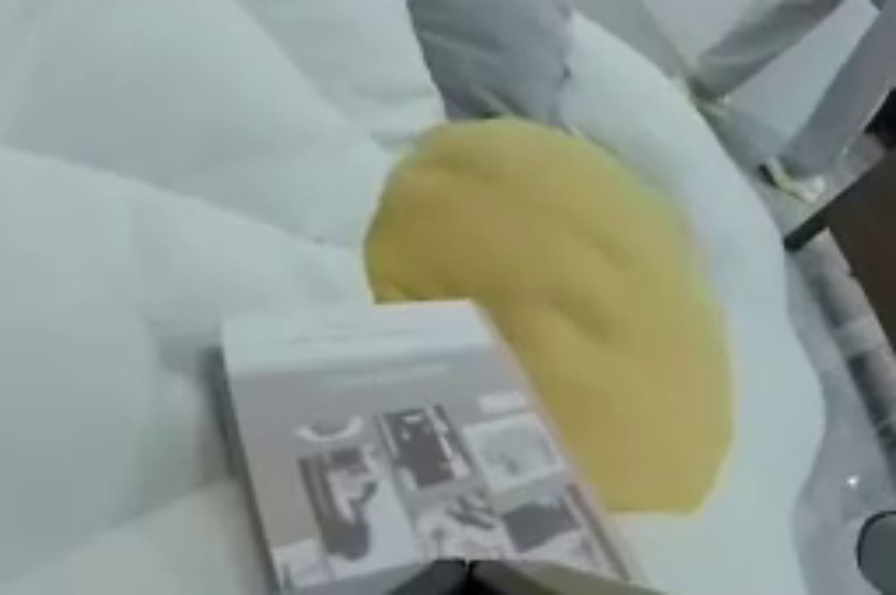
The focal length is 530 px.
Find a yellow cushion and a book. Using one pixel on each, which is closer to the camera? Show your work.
Yellow cushion: pixel (516, 218), depth ≈ 41.4 cm
Book: pixel (390, 428), depth ≈ 25.2 cm
Comparison: 25.2 < 41.4
Answer: book
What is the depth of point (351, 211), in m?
0.388
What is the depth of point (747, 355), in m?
0.473
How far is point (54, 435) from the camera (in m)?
0.208
